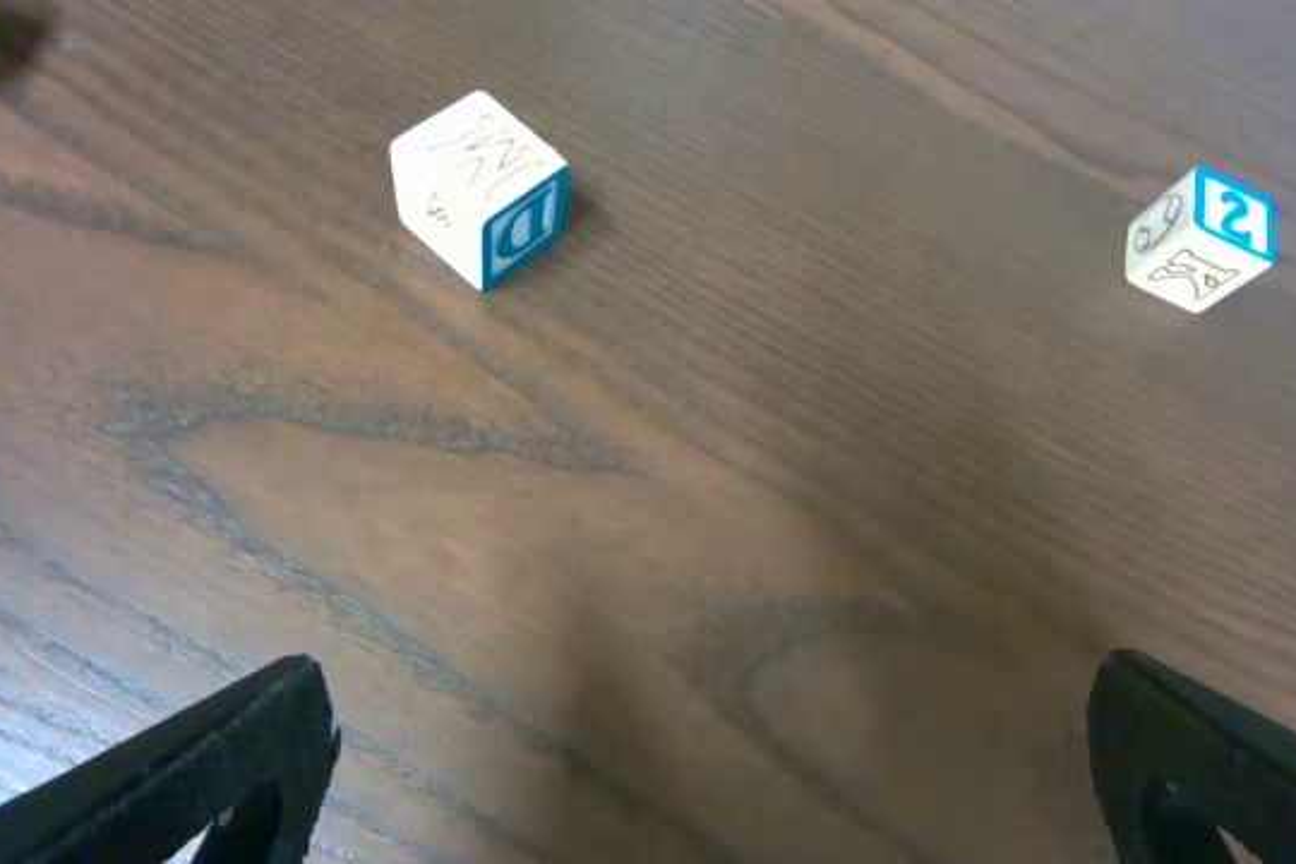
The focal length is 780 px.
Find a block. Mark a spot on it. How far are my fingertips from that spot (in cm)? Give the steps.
Where the fingertips would meet: at (696, 714), depth ≈ 9.5 cm
Block: at (1203, 236), depth ≈ 23.8 cm
Forward = object depth - fingertip depth = 23.8 - 9.5 = 14.3 cm
Right of the fingertips ≈ 15.6 cm
Down from the fingertips ≈ -9.4 cm
Straight-line distance = √(forward² + right² + down²) = √(14.3² + 15.6² + (-9.4)²) = 23.2 cm
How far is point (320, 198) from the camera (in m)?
0.202
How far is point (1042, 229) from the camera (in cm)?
26.3
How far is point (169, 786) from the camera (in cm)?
7.0
